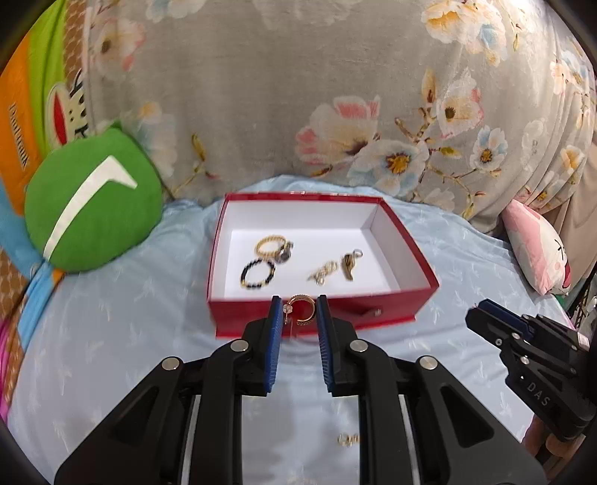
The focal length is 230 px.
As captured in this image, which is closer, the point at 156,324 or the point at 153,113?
the point at 156,324

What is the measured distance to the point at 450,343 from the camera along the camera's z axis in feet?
1.008

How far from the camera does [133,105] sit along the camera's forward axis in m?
0.331

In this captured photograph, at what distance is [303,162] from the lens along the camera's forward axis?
1.669ft

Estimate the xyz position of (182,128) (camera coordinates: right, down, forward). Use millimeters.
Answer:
(-246, -241, 401)

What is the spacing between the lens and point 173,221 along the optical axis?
18.41 inches

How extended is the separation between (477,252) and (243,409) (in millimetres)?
687

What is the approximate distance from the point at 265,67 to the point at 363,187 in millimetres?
379

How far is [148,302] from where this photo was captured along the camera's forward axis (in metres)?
0.316

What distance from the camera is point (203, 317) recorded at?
1.037ft

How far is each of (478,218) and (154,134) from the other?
3.144 feet

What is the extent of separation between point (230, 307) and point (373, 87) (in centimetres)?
46.7

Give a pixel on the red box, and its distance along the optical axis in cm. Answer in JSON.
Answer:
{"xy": [406, 238], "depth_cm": 38.8}

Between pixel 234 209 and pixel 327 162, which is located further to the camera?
pixel 327 162

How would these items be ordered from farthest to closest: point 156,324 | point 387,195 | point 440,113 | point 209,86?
1. point 387,195
2. point 440,113
3. point 209,86
4. point 156,324

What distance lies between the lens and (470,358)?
0.277m

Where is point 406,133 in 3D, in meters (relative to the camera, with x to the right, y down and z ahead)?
(0.252, -0.254, 0.451)

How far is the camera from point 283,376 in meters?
0.258
